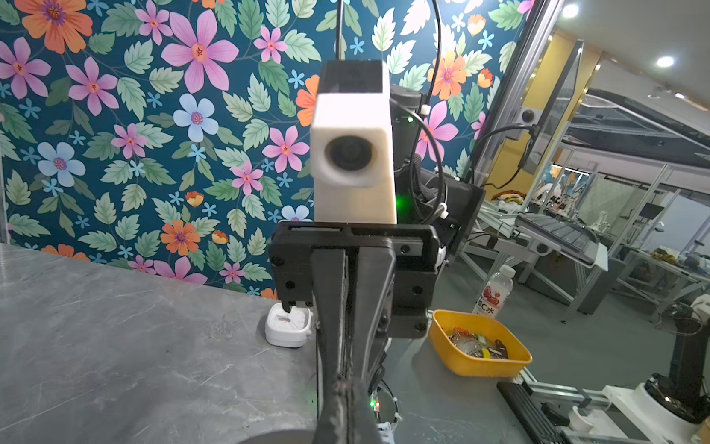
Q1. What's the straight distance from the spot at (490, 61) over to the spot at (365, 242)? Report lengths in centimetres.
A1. 65.2 cm

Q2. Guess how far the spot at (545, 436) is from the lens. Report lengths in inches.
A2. 22.2 in

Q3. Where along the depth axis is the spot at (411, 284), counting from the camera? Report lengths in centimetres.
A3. 18.5 cm

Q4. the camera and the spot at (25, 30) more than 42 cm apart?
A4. Yes

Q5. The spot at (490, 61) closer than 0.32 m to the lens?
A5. No

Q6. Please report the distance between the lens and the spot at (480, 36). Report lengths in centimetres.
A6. 62.4 cm

